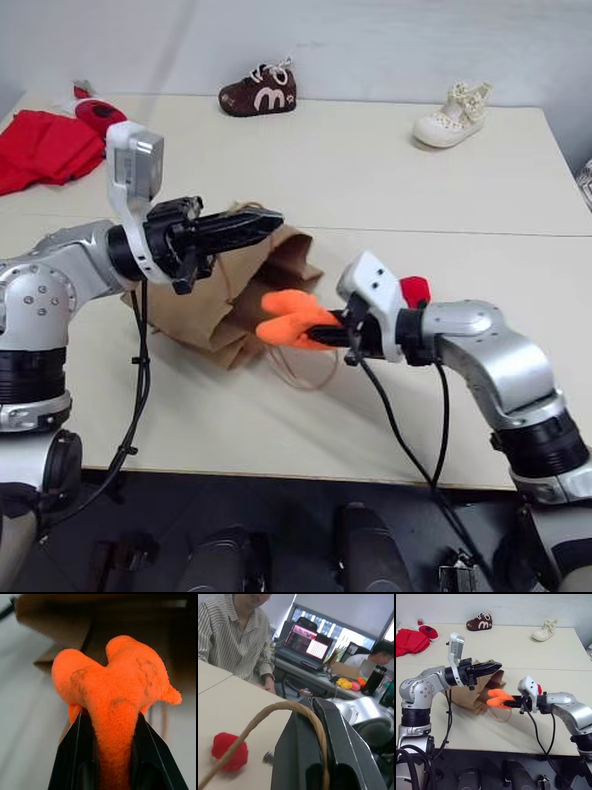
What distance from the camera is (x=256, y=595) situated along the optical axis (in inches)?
32.55

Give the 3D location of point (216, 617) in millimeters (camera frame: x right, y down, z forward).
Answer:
(-353, -333, 839)

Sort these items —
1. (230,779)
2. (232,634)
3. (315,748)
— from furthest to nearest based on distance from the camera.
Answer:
(232,634) > (230,779) > (315,748)

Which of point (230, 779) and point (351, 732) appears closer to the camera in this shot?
point (351, 732)

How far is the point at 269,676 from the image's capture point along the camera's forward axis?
3.476 feet

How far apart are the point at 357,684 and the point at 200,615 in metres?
0.93

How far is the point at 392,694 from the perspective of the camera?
115.1cm

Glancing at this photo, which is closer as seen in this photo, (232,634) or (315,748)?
(315,748)

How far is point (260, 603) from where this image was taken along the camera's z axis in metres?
0.88

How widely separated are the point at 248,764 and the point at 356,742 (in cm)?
32.4

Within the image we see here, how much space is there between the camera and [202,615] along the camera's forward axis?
0.81 m

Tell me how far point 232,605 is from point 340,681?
2.365 ft

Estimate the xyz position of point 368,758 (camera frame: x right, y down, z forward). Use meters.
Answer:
(0.023, 0.021, 0.063)

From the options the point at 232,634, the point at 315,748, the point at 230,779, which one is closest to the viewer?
the point at 315,748

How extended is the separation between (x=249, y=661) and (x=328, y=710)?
984mm

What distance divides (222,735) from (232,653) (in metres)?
0.70

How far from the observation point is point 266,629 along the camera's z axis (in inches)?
40.65

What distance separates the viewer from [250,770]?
1.118 feet

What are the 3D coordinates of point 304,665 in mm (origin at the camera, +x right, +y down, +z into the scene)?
(52, -165, 1225)

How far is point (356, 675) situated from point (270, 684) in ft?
2.02

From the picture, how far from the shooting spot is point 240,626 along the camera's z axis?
0.90 metres

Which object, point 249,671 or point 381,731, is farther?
point 249,671

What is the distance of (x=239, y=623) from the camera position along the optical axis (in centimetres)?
88.4
